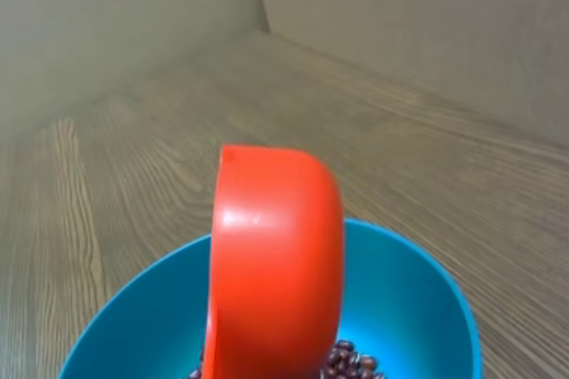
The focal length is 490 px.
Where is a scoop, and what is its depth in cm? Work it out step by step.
Location: (278, 218)
Endpoints: (208, 307), (339, 317)
Size in pixels = sqrt((339 - 208)**2 + (317 - 307)**2) = 131 px
Physical size ~ 2.9 cm
Distance = focal length * physical size / size in pixels = 490 * 2.9 / 131 = 10.8 cm
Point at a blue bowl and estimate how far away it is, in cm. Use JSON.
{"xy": [406, 316], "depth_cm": 21.2}
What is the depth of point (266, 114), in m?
0.610
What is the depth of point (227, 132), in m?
0.603
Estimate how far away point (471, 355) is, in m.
0.155
